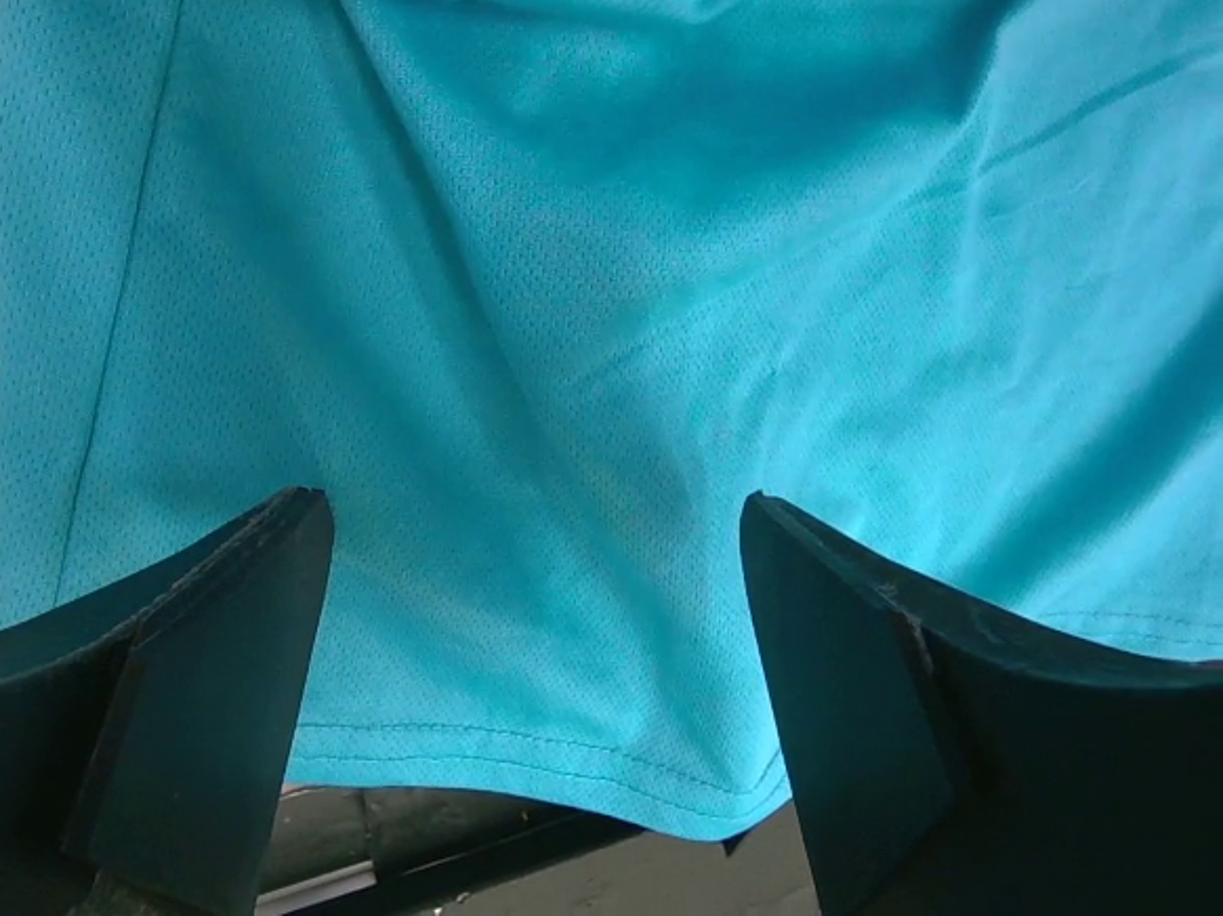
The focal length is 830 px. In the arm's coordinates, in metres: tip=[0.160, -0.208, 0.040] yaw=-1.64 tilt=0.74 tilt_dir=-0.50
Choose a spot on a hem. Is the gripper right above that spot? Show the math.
Hem: at (509, 748)
Spot straight below the gripper: (491, 479)
Error right in the picture ~ 0.005 m
Error up in the picture ~ -0.066 m
Picture right, in the arm's axes = (cos(yaw), sin(yaw)) = (cos(-1.64), sin(-1.64)) = (-0.069, -0.998)
Picture up, in the arm's axes = (-sin(yaw), cos(yaw)) = (0.998, -0.069)
Move = error right * picture right + error up * picture up = 0.005 * (-0.069, -0.998) + (-0.066) * (0.998, -0.069) = (-0.066, 0.000) m
New position = tip + move = (0.160, -0.208) + (-0.066, 0.000) = (0.094, -0.208) m
Length of the move = sqrt((-0.066)**2 + 0.000**2) = 0.066 m
Lined up (within 0.02 m)? 0.066 >= 0.02, so no
